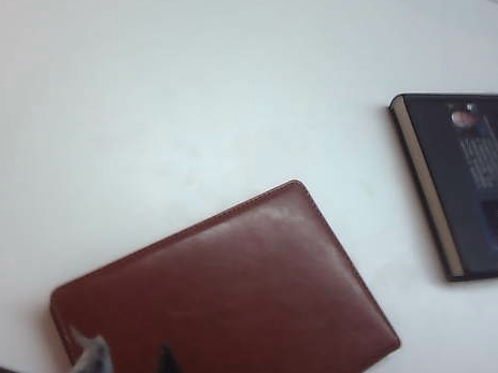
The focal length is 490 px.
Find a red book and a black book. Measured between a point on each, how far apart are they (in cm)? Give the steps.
Red book: pixel (233, 304), depth ≈ 35.0 cm
Black book: pixel (471, 175), depth ≈ 44.5 cm
Offset across the image ≈ 24.4 cm
Depth offset = 44.5 - 35.0 = 9.5 cm
Straight-line distance = √(offset across the image² + depth offset²) = √(24.4² + 9.5²) = 26.2 cm
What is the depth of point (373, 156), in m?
0.46
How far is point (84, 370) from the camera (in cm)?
8.5
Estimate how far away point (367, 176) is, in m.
0.45
